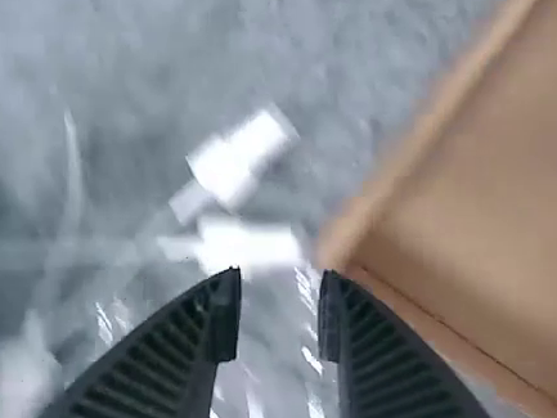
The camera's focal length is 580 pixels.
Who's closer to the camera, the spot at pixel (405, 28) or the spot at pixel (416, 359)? the spot at pixel (416, 359)
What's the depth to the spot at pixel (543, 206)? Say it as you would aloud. twenty-five centimetres
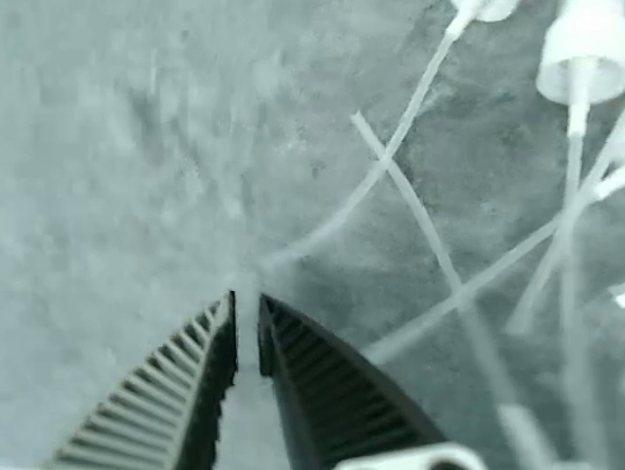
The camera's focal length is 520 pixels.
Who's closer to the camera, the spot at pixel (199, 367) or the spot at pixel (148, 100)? the spot at pixel (199, 367)
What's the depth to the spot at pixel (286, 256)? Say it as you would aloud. sixteen centimetres
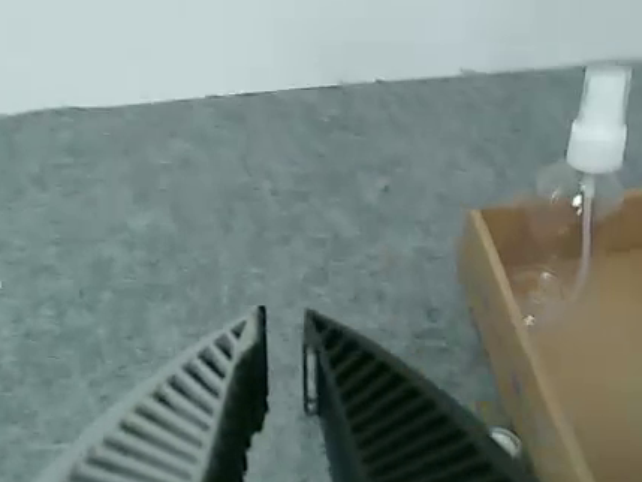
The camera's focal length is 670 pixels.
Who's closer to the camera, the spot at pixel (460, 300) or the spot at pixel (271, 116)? the spot at pixel (460, 300)
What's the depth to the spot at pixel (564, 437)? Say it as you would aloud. twenty-five centimetres
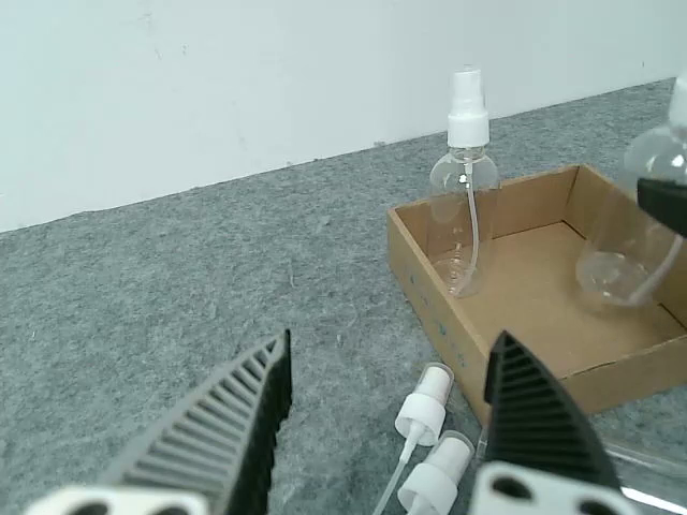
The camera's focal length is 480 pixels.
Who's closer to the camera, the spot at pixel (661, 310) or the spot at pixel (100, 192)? the spot at pixel (661, 310)
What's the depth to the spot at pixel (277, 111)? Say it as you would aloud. forty-four centimetres
